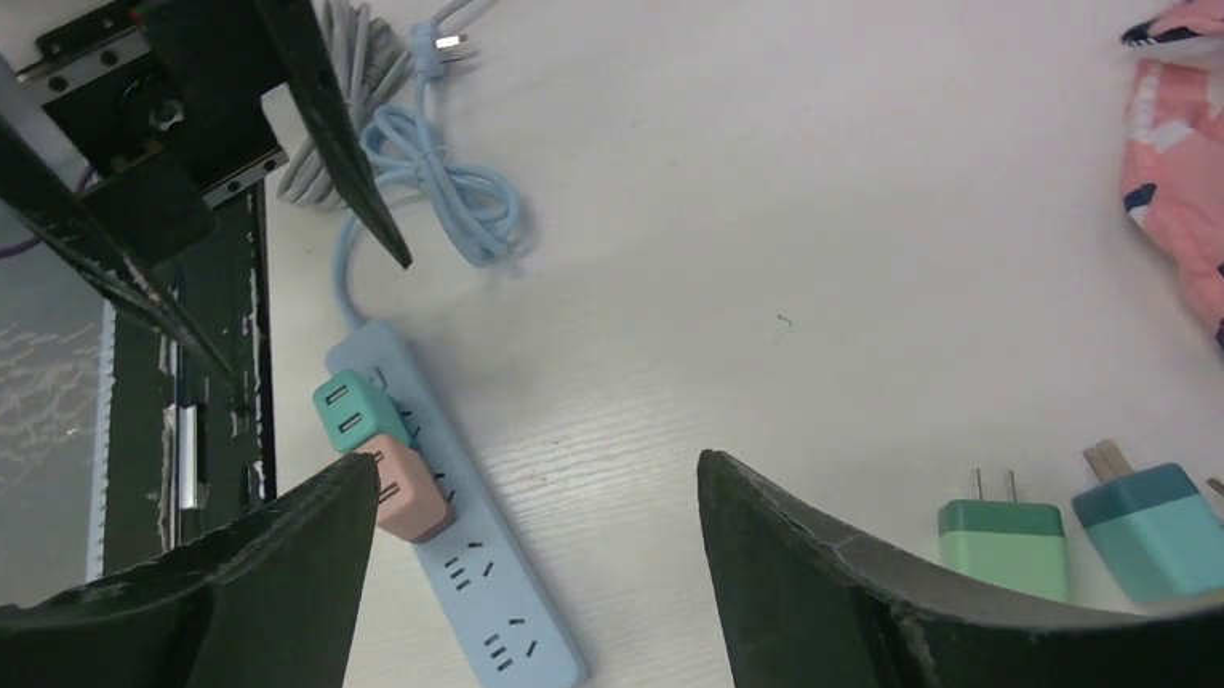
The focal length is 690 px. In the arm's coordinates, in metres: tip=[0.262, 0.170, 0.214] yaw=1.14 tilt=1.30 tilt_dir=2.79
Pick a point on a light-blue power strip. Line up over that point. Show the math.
Light-blue power strip: pixel (524, 656)
Where the gripper would land: (646, 582)
Offset right in the image ~ -0.053 m
Offset up in the image ~ -0.034 m
Image right, in the arm's axes = (cos(yaw), sin(yaw)) = (cos(1.14), sin(1.14)) = (0.418, 0.909)
Image up, in the arm's axes = (-sin(yaw), cos(yaw)) = (-0.909, 0.418)
Move = offset right * image right + offset up * image up = -0.053 * (0.418, 0.909) + (-0.034) * (-0.909, 0.418) = (0.009, -0.062) m
Goal = tip + move = (0.262, 0.170) + (0.009, -0.062) = (0.271, 0.108) m
Length of the move = sqrt(0.009**2 + (-0.062)**2) = 0.063 m
Lined up to begin with (within 0.02 m)? 0.063 >= 0.02, so no
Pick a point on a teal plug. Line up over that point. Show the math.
Teal plug: pixel (1000, 535)
Where the gripper would land: (646, 582)
Offset right in the image ~ 0.147 m
Offset up in the image ~ 0.010 m
Image right, in the arm's axes = (cos(yaw), sin(yaw)) = (cos(1.14), sin(1.14)) = (0.418, 0.909)
Image up, in the arm's axes = (-sin(yaw), cos(yaw)) = (-0.909, 0.418)
Move = offset right * image right + offset up * image up = 0.147 * (0.418, 0.909) + 0.010 * (-0.909, 0.418) = (0.052, 0.138) m
Goal = tip + move = (0.262, 0.170) + (0.052, 0.138) = (0.314, 0.308) m
Length of the move = sqrt(0.052**2 + 0.138**2) = 0.147 m
Lined up to begin with (within 0.02 m)? 0.147 >= 0.02, so no
